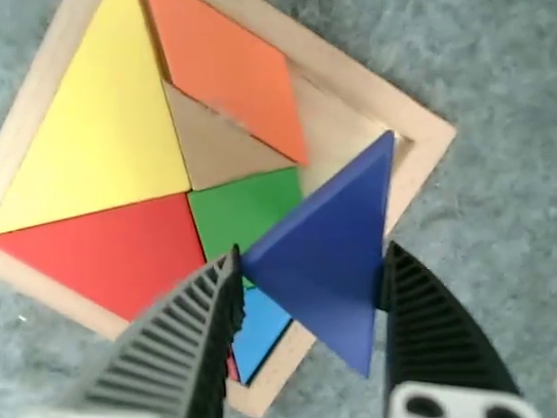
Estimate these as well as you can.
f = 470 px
Nearer to camera: the red triangle seen at x=106, y=257, or the orange parallelogram seen at x=229, y=60?
orange parallelogram
The spot at x=326, y=385 or the big yellow triangle seen at x=102, y=131, which one's closer?
big yellow triangle seen at x=102, y=131
Checking: how far is the tray seen at x=421, y=129 from my camera right now? Measure in mm.
134
